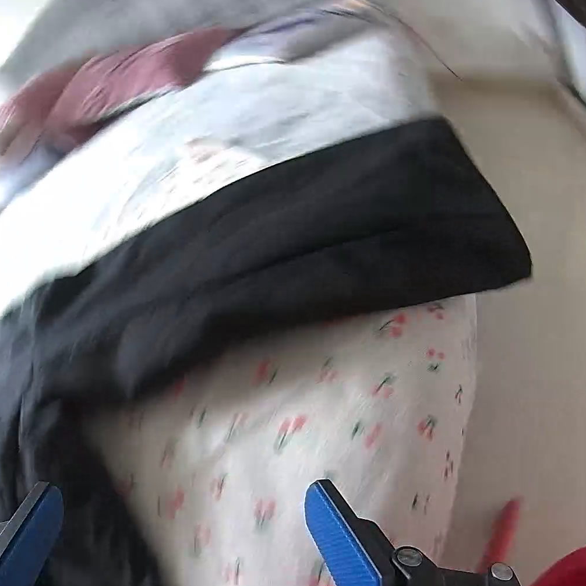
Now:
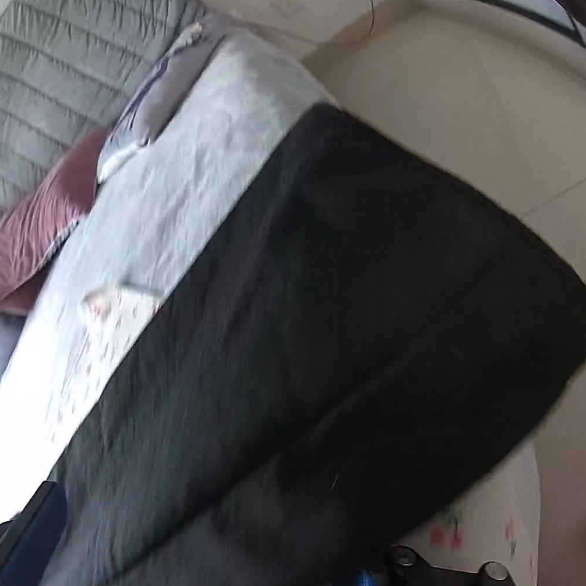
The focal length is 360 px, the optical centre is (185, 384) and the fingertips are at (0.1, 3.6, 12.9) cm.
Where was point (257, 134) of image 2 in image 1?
[382, 106]
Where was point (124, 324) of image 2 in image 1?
[226, 168]
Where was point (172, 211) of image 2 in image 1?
[294, 117]
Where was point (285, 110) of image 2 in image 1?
[406, 103]
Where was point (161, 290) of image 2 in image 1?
[274, 156]
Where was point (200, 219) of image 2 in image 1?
[323, 131]
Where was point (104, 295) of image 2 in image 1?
[209, 145]
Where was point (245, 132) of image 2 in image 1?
[375, 101]
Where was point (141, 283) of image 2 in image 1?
[253, 148]
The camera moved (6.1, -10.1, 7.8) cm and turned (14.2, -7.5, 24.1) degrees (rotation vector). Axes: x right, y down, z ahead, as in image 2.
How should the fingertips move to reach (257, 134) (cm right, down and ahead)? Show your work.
In image 1: (382, 106)
Lens distortion: too large to triangulate
Depth ≈ 20.6 cm
Right of the camera ≈ 5.1 cm
Down from the camera ≈ -17.7 cm
Offset = (right, down, depth) − fingertips = (5.1, -17.7, 20.6) − (0.1, 3.6, 12.9) = (5.0, -21.3, 7.7) cm
Would the fingertips close on that exact spot? no
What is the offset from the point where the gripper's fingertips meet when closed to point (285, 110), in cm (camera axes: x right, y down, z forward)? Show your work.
In image 1: (406, 103)
Lens distortion: too large to triangulate
Depth ≈ 19.2 cm
Right of the camera ≈ 7.1 cm
Down from the camera ≈ -19.4 cm
Offset = (right, down, depth) − fingertips = (7.1, -19.4, 19.2) − (0.1, 3.6, 12.9) = (7.0, -23.0, 6.3) cm
Would the fingertips close on that exact spot? no
